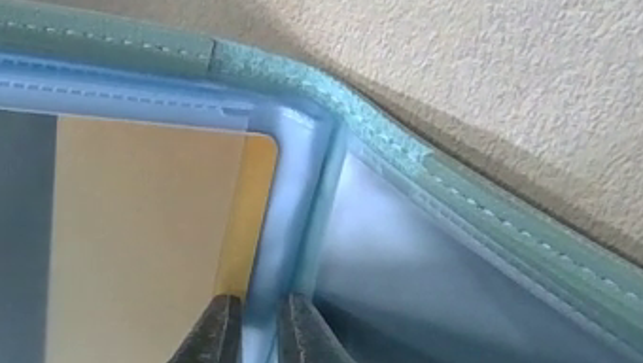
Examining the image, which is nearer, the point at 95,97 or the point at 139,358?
the point at 95,97

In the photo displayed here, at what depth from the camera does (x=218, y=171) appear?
0.132m

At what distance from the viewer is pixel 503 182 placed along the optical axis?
12.1 centimetres

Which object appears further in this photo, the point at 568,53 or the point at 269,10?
the point at 269,10

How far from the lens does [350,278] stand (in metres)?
0.138

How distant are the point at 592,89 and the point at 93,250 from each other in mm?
80

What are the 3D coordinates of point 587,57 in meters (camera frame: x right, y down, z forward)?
(0.034, -0.016, 0.109)

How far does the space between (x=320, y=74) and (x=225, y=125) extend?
0.017 metres

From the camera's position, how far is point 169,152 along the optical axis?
0.422 feet

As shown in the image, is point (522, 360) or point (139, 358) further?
point (139, 358)

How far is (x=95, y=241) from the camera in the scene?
0.133m

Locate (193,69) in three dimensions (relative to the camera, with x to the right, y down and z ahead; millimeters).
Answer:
(-21, -18, 131)

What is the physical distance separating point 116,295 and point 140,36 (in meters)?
0.044

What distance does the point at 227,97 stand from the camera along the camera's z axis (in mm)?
129

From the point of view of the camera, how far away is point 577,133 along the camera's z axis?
11.3cm

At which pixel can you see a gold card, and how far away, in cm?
(114, 269), 13.5 cm

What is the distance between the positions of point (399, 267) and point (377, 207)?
0.010m

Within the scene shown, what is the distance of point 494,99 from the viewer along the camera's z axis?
4.68 inches
